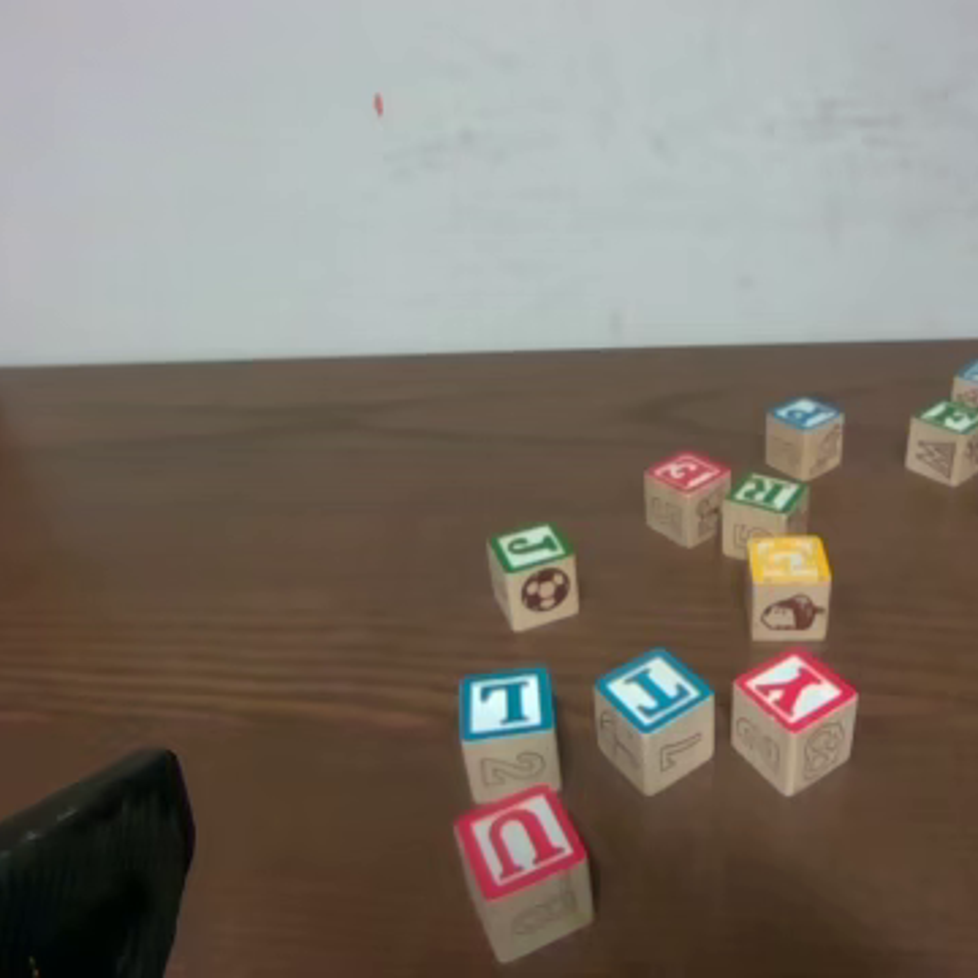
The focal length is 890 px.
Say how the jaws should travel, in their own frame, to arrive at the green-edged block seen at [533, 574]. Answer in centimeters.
Go 2.9 centimeters to the left, 11.6 centimeters down and 23.4 centimeters forward.
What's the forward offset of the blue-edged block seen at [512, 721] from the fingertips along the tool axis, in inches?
That'd be 6.0 inches.
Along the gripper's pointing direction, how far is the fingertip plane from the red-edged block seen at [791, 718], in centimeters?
It's 14.9 centimeters.
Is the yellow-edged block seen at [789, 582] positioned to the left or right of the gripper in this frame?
Looks like right.
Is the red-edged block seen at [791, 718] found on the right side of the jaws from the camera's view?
Yes.
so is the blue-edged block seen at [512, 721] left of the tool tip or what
Yes.
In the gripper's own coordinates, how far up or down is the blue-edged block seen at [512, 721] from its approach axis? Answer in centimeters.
The up/down move of the end effector in its own frame that lines it up with the blue-edged block seen at [512, 721] is 12.1 centimeters down.
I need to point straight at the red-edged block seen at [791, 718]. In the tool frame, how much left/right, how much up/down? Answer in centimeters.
To center the red-edged block seen at [791, 718] on the tool axis, the gripper moves 5.9 centimeters to the right and 11.6 centimeters down.
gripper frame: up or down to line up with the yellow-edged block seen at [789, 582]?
Move down.
